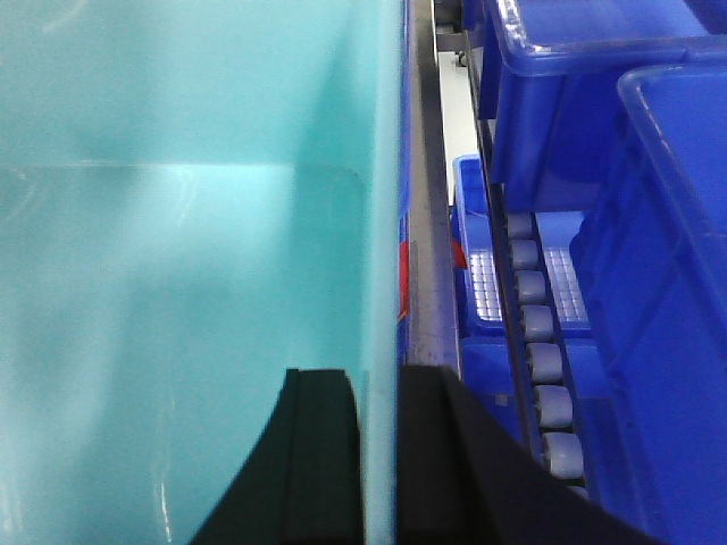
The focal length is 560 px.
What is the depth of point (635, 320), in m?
0.369
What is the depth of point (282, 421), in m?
0.097
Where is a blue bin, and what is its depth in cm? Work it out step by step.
Location: (650, 246)
Endpoints: (649, 68), (649, 512)
Size in pixels = 512 - 68 = 444 px
Real size ≈ 28.3 cm
Depth = focal length * real size / size in pixels = 560 * 28.3 / 444 = 35.7 cm
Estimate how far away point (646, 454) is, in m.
0.362
